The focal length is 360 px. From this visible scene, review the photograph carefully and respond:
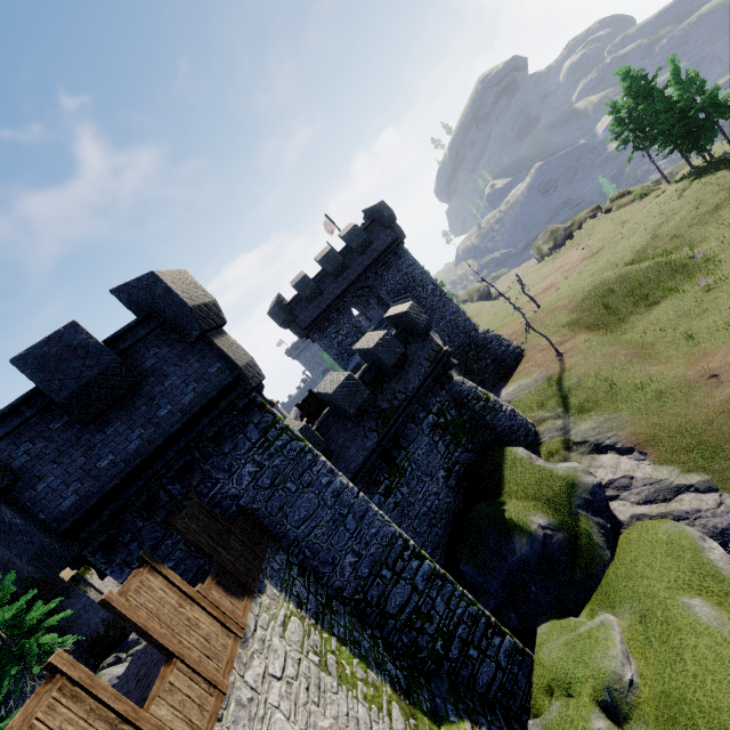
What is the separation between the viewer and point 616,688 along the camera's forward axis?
8.51 metres

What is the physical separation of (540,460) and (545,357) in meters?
9.98

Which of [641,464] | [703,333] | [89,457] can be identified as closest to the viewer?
[89,457]

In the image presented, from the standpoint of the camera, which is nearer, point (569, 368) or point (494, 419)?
point (494, 419)

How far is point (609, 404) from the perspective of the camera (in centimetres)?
1748

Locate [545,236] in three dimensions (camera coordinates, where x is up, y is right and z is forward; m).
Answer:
(25.58, 36.03, 72.75)

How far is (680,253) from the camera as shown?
26.6 meters

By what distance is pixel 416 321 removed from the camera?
18.6 meters

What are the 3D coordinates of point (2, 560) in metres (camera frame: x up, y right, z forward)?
(-12.78, -23.66, 23.84)

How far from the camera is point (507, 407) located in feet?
64.0

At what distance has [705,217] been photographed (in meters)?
27.4

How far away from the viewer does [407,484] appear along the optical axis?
17.0 meters

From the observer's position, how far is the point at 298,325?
26781 mm

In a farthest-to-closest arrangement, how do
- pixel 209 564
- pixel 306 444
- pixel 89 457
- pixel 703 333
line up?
pixel 703 333 → pixel 306 444 → pixel 209 564 → pixel 89 457

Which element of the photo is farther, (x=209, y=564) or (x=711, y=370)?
(x=711, y=370)

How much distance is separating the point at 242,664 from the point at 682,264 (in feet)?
103

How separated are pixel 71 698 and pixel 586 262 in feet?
167

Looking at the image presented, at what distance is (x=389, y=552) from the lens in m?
10.4

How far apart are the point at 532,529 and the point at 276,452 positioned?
10.6 metres

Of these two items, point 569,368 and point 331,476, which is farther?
point 569,368

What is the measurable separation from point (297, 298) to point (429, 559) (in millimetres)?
20254

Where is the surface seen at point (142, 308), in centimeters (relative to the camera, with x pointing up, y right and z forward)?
(138, -545, 892)

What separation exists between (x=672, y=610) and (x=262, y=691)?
1013 centimetres
